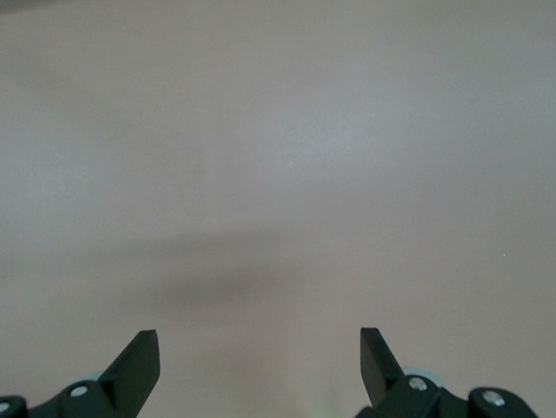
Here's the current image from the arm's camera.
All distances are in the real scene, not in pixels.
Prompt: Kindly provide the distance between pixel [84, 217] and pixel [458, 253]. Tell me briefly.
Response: ~750 mm

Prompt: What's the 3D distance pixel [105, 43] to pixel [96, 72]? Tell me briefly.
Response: Somewhere around 57 mm.

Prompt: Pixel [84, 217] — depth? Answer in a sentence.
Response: That's 686 mm.

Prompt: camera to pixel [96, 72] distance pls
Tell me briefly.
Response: 658 mm, roughly.

